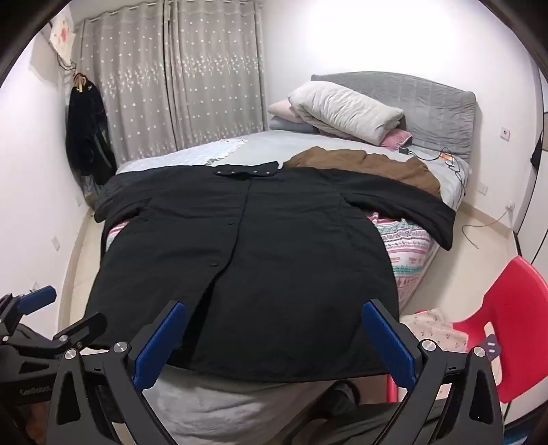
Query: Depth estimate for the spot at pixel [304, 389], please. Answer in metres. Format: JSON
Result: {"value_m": 0.236}
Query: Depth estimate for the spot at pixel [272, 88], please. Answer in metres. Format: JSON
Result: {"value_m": 2.409}
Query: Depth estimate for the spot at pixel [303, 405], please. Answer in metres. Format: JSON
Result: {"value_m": 0.273}
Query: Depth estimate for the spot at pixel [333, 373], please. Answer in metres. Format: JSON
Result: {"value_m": 0.195}
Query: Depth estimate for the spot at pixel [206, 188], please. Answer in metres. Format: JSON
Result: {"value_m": 0.506}
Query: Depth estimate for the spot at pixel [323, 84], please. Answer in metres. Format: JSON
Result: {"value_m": 1.442}
